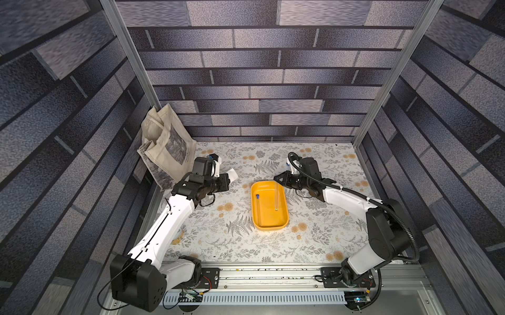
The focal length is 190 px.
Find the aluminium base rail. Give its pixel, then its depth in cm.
(250, 279), 76.7 cm
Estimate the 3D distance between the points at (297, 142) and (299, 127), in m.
0.10
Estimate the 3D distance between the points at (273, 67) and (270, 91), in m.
0.12
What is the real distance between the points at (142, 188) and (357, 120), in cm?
124.8
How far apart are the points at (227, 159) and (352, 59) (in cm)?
81.7
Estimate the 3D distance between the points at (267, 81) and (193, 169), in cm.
62.3
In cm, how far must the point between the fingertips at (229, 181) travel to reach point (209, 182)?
16.3
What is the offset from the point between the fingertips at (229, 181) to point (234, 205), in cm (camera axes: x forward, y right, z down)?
15.0, 0.5, 13.5
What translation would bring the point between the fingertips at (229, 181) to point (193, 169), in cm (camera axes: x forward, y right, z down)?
-20.7, -8.7, -6.1
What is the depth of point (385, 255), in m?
0.47
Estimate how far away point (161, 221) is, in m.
0.47
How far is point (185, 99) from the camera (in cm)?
103.0
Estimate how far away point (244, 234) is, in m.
0.87
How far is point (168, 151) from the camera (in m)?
0.93
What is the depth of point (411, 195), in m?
0.82
